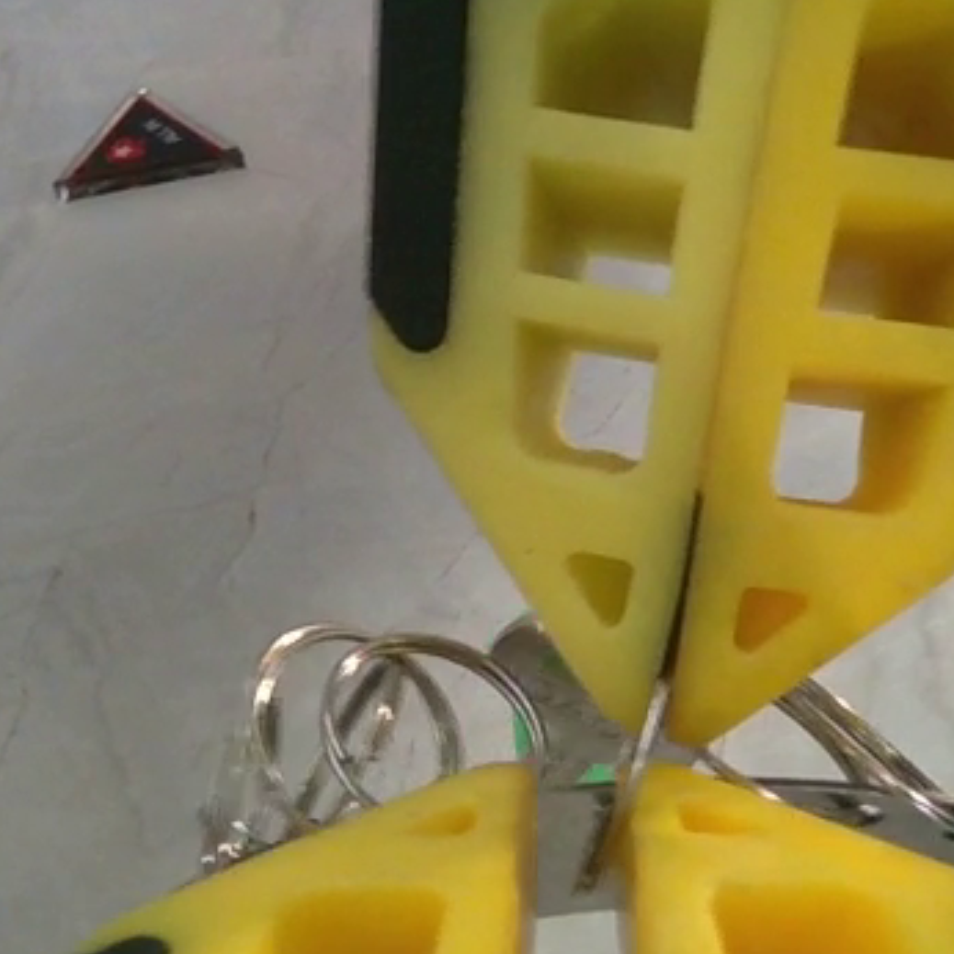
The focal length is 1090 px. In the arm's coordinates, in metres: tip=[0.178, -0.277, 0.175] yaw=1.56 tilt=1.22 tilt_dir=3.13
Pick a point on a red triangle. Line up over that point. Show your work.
Red triangle: at (150, 147)
Going straight down, the gripper lands: below the image
Gap right in the image ≈ -0.162 m
Gap up in the image ≈ 0.327 m
Image right, in the arm's axes = (cos(yaw), sin(yaw)) = (cos(1.56), sin(1.56)) = (0.011, 1.000)
Image up, in the arm's axes = (-sin(yaw), cos(yaw)) = (-1.000, 0.011)
Move = gap right · image right + gap up · image up = -0.162 · (0.011, 1.000) + 0.327 · (-1.000, 0.011) = (-0.329, -0.158) m
New position = tip + move = (0.178, -0.277) + (-0.329, -0.158) = (-0.151, -0.435) m
Distance to move = √((-0.329)² + (-0.158)²) = 0.365 m
Lined up already (within 0.02 m)? 0.365 ≥ 0.02, so no
